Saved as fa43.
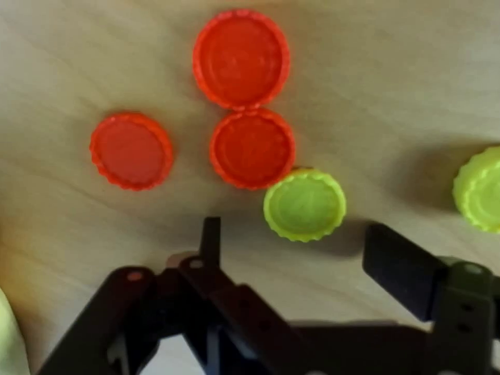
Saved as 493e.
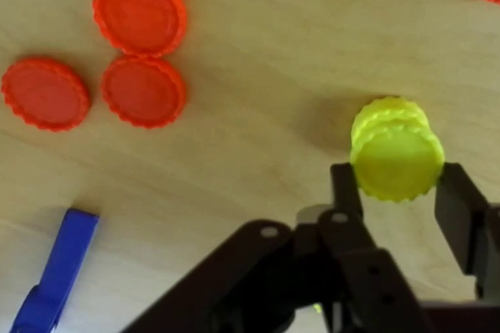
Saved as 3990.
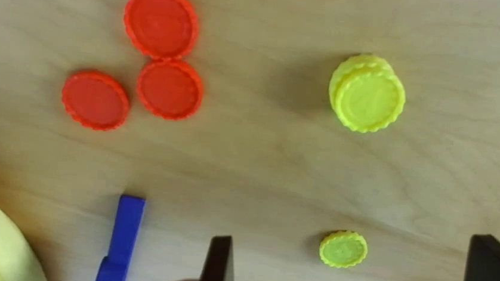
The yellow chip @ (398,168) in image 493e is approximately 0.029 m in width.
